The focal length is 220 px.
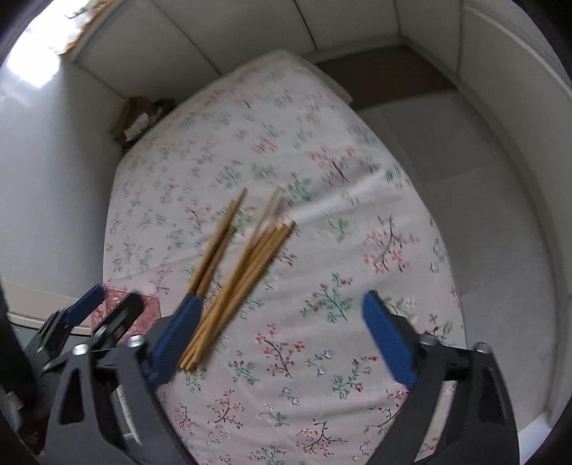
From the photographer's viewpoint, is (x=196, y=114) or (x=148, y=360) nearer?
(x=148, y=360)

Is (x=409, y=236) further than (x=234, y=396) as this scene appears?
No

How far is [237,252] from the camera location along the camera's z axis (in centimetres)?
26.0

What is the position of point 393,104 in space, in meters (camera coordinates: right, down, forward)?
(0.367, -0.436, 0.562)

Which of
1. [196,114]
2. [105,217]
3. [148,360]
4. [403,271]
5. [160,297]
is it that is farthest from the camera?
[105,217]

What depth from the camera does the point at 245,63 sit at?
67.3 cm

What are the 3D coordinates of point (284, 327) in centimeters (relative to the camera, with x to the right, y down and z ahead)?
(0.2, 9.1, 21.1)

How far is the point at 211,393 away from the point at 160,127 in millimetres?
573

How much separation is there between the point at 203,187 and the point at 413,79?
82.0 centimetres

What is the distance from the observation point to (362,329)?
18.0 cm

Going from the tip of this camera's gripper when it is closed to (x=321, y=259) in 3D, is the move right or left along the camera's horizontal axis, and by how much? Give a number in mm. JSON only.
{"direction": "right", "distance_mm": 38}

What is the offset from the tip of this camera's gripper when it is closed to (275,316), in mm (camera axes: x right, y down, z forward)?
(-9, 46, 89)

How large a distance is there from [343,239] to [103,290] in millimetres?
262

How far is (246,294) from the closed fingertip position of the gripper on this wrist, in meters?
0.121

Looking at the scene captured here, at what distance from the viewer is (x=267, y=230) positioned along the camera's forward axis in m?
0.252

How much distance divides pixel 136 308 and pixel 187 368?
0.526 feet

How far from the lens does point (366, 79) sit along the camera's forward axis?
625 mm

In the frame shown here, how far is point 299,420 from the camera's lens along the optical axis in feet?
0.562

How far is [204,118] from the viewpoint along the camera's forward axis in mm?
371

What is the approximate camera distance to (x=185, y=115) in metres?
0.407

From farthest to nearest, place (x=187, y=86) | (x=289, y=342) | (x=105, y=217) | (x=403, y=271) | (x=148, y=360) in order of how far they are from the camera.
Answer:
(x=187, y=86)
(x=105, y=217)
(x=289, y=342)
(x=403, y=271)
(x=148, y=360)

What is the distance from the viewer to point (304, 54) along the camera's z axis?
67.2 cm

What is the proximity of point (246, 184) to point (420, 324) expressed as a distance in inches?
10.16

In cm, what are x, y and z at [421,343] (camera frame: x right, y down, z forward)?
(5.4, 4.1, 6.5)

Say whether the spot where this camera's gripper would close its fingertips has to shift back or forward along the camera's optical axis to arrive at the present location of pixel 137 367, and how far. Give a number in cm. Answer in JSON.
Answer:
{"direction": "back", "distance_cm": 7.3}

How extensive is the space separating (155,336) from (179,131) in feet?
1.475

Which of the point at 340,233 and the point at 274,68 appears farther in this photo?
the point at 274,68
